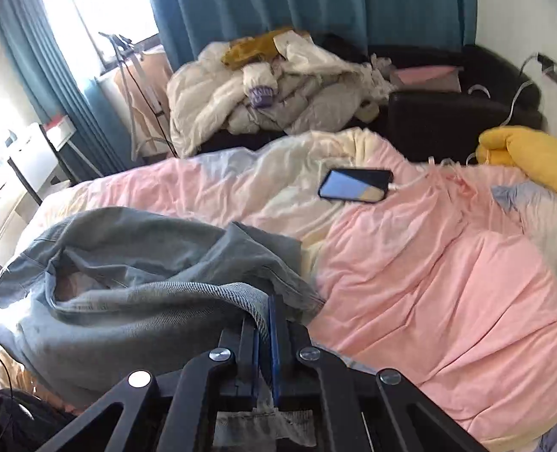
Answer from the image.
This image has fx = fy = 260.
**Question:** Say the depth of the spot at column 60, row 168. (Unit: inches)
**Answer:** Approximately 49.8 inches

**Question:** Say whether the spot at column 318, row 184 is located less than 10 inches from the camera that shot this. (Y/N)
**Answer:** N

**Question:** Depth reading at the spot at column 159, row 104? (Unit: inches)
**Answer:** Approximately 48.8 inches

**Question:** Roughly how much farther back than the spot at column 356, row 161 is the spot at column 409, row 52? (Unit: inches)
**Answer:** Approximately 19.8 inches

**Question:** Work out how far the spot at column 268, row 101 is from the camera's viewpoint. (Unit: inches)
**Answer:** Approximately 34.1 inches

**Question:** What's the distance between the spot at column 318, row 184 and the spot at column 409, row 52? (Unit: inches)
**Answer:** Approximately 44.6 inches

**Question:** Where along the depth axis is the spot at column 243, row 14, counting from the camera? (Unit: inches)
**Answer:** Approximately 39.1 inches

